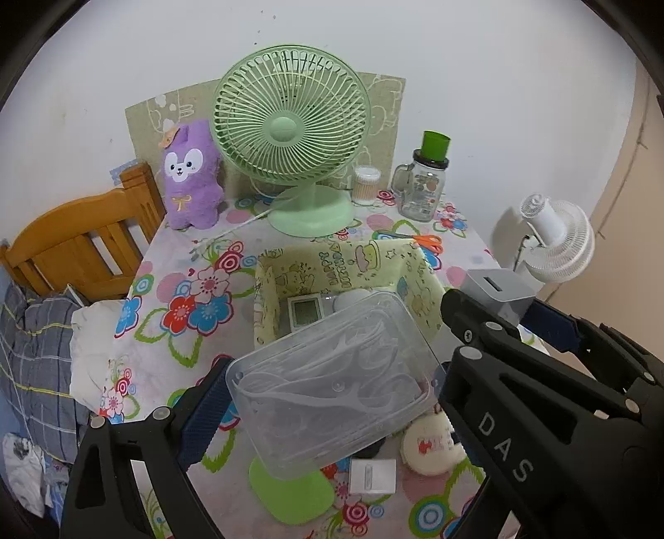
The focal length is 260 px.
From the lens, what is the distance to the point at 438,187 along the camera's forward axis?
440 millimetres

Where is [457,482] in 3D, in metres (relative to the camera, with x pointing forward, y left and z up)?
(0.206, -0.141, -0.223)

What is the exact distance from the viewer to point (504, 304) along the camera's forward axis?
0.102 meters

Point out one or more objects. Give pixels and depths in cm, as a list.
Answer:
- green lid (295, 494): 19.7 cm

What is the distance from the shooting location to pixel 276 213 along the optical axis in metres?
0.475

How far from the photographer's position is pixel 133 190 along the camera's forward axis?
0.406 meters

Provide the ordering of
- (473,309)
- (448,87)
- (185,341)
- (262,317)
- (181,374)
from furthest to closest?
(448,87), (185,341), (181,374), (262,317), (473,309)

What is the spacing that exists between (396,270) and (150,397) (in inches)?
14.94

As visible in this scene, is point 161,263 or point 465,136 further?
point 465,136

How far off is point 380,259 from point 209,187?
35.6 cm

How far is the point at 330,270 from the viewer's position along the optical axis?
31.7 cm

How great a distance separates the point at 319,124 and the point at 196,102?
1.055 feet

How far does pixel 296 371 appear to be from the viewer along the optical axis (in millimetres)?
107

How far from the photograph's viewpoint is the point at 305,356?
11.0 cm

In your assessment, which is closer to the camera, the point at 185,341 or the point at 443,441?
the point at 443,441

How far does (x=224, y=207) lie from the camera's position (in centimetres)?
51.3

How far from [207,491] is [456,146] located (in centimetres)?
80.8

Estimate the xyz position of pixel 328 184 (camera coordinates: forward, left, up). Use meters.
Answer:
(0.562, 0.017, 0.247)
